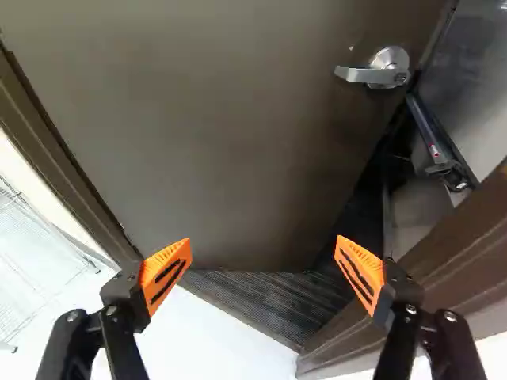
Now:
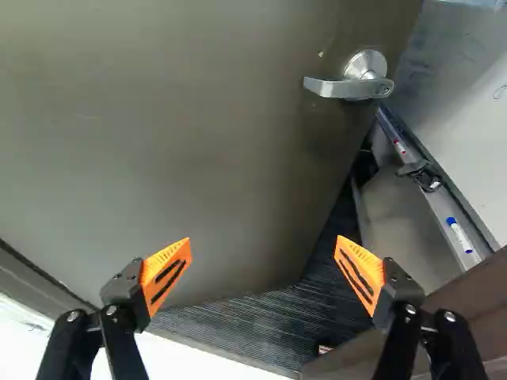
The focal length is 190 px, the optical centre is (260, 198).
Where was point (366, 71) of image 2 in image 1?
[389, 64]
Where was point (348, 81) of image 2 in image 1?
[371, 69]
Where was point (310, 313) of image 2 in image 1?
[317, 298]
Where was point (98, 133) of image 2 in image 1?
[175, 100]
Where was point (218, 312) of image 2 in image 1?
[236, 280]
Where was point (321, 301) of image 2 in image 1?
[329, 289]
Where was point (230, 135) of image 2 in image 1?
[269, 112]
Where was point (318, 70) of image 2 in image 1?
[348, 60]
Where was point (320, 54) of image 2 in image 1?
[351, 48]
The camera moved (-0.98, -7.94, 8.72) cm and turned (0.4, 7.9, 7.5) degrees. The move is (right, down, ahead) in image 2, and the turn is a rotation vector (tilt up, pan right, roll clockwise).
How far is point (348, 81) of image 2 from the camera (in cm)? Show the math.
Match in image 1: (371, 69)
Lens distortion: small
Corrected for the turn = (371, 69) rotated by (-0.4, -7.9, -7.5) degrees = (322, 68)
Shift in x = 322 - 348 = -26 px
Pixels from centre = 322 - 260 = 62 px
Depth = (focal length · move right - pixels from centre · move ahead) / shift = (190 · (-0.98) - 62 · 8.72) / (-26) = (-186.2 - 540.64) / (-26) = -726.84 / (-26) = 28.0 cm
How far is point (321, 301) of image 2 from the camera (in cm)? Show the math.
Match in image 1: (329, 289)
Lens distortion: small
Corrected for the turn = (329, 289) rotated by (-0.4, -7.9, -7.5) degrees = (312, 279)
Shift in y = 279 - 301 = -22 px
Pixels from centre = 279 - 198 = 81 px
Depth = (focal length · move down - pixels from centre · move ahead) / shift = (190 · (-7.94) - 81 · 8.72) / (-22) = (-1508.6 - 706.32) / (-22) = -2214.92 / (-22) = 100.7 cm
